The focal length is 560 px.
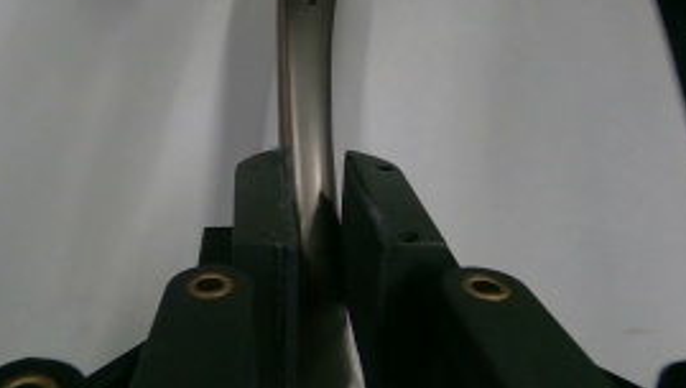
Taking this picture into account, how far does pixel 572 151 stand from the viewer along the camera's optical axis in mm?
181

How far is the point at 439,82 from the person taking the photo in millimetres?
182

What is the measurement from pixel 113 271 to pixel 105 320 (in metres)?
0.01

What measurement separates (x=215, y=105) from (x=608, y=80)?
0.433ft

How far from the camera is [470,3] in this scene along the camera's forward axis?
201 millimetres

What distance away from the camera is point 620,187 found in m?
0.18

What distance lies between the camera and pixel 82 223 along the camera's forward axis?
139mm

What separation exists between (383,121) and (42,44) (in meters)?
0.11

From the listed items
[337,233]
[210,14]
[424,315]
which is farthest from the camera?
[210,14]

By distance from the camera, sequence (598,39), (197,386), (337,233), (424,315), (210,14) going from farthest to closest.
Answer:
(598,39) → (210,14) → (337,233) → (424,315) → (197,386)

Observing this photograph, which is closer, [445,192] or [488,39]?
[445,192]

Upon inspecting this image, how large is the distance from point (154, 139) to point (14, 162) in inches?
1.54

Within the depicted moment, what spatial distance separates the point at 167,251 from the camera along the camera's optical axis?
0.461ft

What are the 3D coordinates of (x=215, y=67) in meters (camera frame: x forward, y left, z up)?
(0.168, 0.040, 0.039)

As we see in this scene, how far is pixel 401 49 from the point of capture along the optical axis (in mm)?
185

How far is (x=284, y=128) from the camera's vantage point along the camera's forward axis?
0.11m

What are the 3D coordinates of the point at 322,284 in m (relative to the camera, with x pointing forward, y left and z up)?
(0.095, 0.004, -0.015)

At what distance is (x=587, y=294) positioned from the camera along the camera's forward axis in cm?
16.0

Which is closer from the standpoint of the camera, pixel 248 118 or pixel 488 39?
pixel 248 118

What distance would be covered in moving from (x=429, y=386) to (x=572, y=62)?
0.15 meters

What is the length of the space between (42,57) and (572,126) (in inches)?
6.60

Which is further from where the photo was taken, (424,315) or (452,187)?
(452,187)

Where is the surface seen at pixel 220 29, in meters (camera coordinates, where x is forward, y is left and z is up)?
(0.175, 0.040, 0.054)
